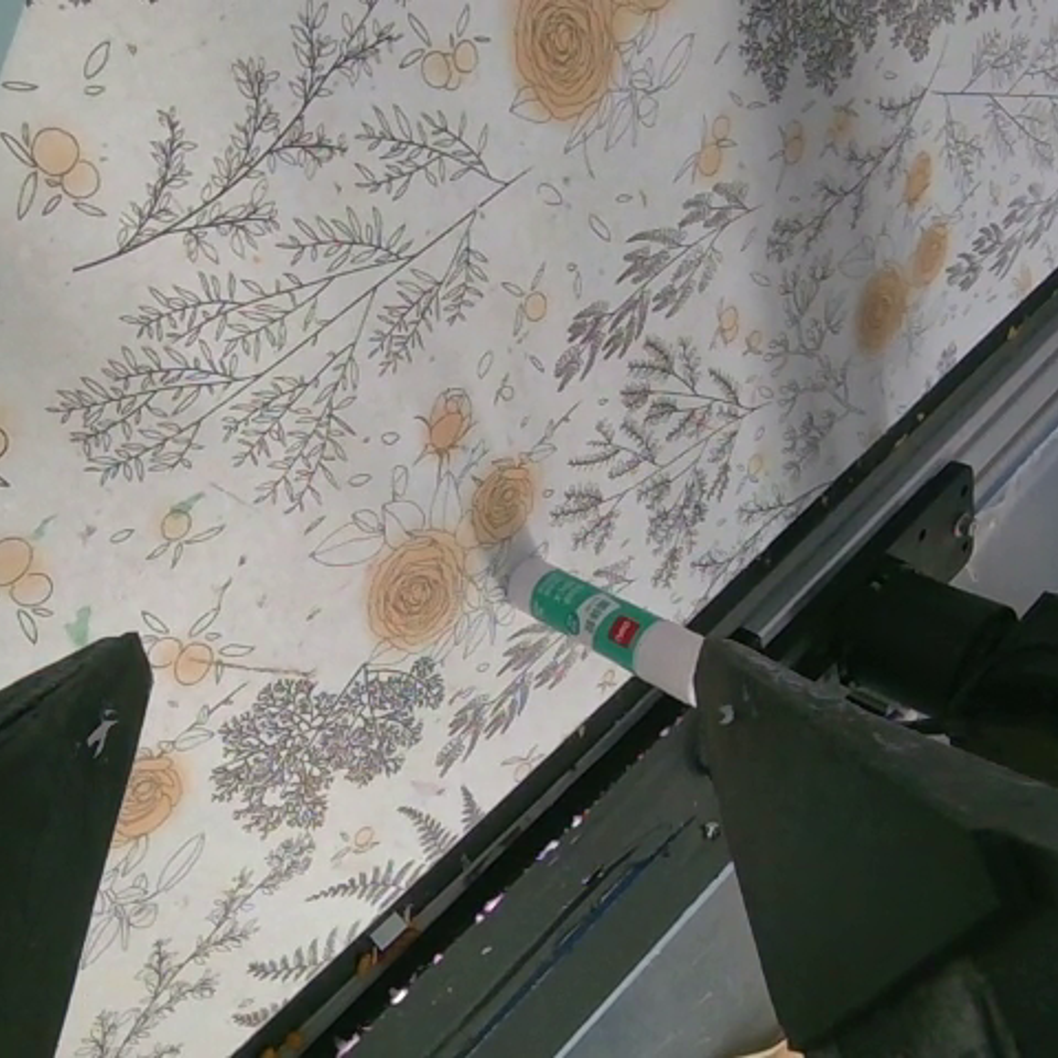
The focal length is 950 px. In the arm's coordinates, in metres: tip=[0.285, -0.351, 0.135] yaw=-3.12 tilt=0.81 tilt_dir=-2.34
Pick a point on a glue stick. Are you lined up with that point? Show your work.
Glue stick: at (640, 640)
Going straight down, the gripper lands at: (131, 483)
Offset right in the picture ≈ 0.131 m
Offset up in the picture ≈ -0.058 m
Picture right, in the arm's axes = (cos(yaw), sin(yaw)) = (cos(-3.12), sin(-3.12)) = (-1.000, -0.022)
Picture up, in the arm's axes = (-sin(yaw), cos(yaw)) = (0.022, -1.000)
Move = offset right × picture right + offset up × picture up = 0.131 × (-1.000, -0.022) + (-0.058) × (0.022, -1.000) = (-0.132, 0.055) m
New position = tip + move = (0.285, -0.351) + (-0.132, 0.055) = (0.153, -0.296) m
Length of the move = √((-0.132)² + 0.055²) = 0.143 m
Lined up (within 0.02 m)? 0.143 ≥ 0.02, so no
